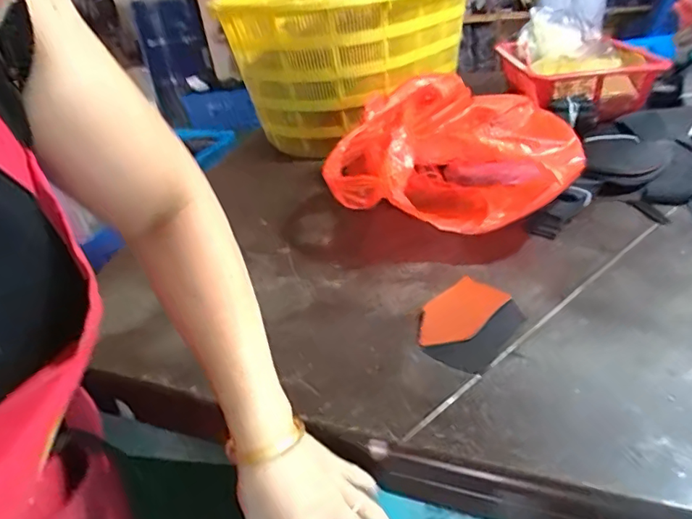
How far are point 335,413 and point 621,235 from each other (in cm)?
50.8

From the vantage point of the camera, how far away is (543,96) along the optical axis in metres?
1.140

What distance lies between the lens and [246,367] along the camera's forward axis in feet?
1.375

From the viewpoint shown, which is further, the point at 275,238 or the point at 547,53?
the point at 547,53

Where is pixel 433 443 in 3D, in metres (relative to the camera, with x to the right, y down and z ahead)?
(0.081, 0.171, 0.473)

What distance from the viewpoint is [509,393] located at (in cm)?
50.8

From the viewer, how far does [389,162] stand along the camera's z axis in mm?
785

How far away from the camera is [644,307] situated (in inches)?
23.43

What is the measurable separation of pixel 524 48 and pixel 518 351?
1.117 meters

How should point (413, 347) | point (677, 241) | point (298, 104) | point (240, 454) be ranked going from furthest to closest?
point (298, 104)
point (677, 241)
point (413, 347)
point (240, 454)

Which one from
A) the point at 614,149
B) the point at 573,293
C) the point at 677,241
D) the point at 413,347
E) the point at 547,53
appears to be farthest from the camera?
the point at 547,53

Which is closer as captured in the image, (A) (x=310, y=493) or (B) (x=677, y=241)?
(A) (x=310, y=493)

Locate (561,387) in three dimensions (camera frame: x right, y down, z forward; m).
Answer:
(0.217, 0.129, 0.507)

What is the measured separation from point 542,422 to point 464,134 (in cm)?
47.8

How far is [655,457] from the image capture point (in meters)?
0.429

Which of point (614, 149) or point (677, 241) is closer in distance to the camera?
point (677, 241)

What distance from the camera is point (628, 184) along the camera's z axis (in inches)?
34.12

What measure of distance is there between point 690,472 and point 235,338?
396 mm

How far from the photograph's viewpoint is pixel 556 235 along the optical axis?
2.474 ft

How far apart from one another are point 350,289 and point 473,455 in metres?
0.297

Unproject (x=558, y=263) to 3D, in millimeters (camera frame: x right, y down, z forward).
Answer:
(301, 6, 711)

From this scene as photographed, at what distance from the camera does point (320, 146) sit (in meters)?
1.092

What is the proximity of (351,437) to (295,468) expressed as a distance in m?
0.084
